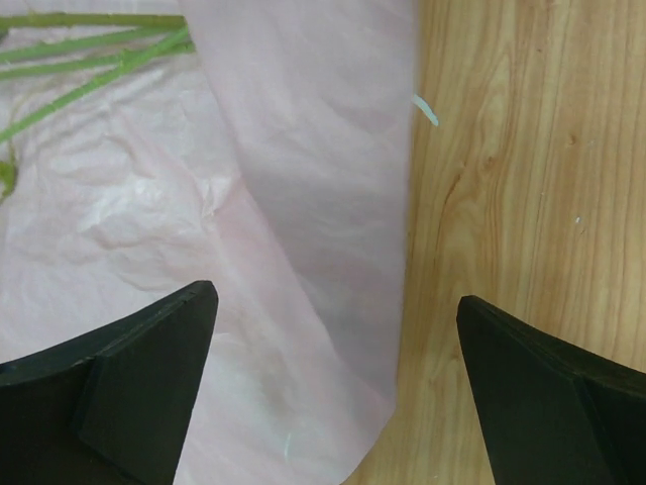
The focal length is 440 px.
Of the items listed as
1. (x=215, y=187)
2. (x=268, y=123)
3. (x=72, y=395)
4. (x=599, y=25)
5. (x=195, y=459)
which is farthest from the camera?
(x=195, y=459)

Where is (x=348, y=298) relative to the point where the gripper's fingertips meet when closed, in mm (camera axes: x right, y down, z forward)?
(10, 8, 65)

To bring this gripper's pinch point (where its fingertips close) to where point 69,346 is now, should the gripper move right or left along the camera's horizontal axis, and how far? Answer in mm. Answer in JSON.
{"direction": "left", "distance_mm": 59}

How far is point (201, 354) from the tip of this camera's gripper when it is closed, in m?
0.049

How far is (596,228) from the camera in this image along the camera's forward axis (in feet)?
0.553

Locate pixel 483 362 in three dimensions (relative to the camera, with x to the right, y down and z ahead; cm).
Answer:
(4.6, 3.4, 12.2)

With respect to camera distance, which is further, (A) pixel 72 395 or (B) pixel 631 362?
(B) pixel 631 362

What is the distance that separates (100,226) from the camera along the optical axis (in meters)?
0.266

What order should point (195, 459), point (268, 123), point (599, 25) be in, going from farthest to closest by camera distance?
1. point (195, 459)
2. point (268, 123)
3. point (599, 25)

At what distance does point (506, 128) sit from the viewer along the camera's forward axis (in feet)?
0.582

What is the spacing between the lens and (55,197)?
0.921 ft

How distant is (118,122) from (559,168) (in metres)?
0.235

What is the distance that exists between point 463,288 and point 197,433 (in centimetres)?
17.5

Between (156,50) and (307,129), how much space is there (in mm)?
101

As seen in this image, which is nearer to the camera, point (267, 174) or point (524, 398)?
point (524, 398)

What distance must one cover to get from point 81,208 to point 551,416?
0.276m

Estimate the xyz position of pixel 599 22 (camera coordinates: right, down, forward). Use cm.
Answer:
(10.3, -8.2, 16.0)

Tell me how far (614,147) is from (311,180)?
12.6cm

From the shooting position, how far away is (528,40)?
0.170 metres

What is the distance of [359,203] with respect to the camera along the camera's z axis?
0.205 metres

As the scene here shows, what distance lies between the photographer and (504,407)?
108 mm

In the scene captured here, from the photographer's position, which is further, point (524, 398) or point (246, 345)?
point (246, 345)

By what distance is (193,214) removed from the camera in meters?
0.243

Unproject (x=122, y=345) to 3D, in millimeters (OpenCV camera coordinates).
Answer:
(-44, 22, 95)

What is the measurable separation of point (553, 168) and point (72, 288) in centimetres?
28.5

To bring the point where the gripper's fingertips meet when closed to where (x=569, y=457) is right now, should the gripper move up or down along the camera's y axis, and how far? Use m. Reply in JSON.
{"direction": "down", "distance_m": 0.019}

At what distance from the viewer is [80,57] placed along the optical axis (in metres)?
0.263
